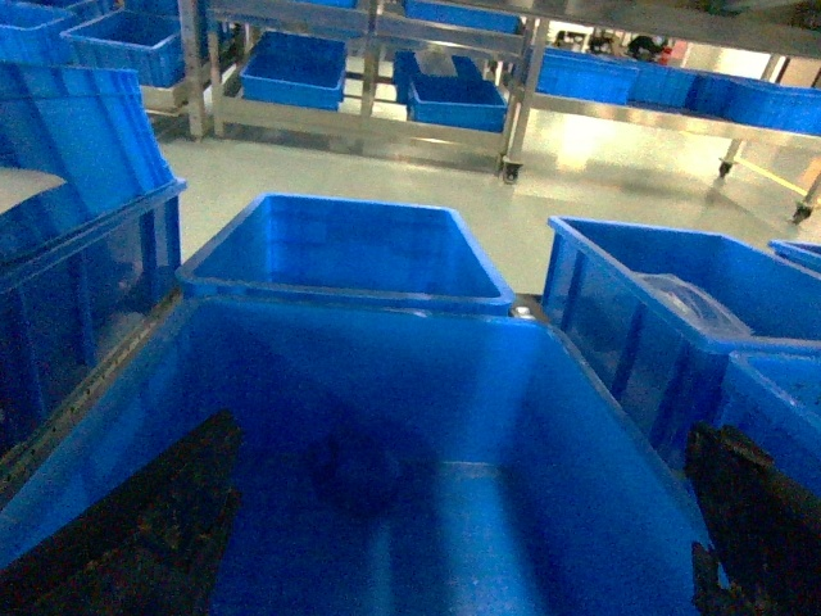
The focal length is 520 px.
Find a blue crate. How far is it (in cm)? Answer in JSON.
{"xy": [317, 249], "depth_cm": 86.7}
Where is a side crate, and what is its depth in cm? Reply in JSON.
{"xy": [81, 294], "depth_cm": 53.9}
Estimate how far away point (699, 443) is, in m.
0.096
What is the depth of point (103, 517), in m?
0.069
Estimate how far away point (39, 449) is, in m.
0.466
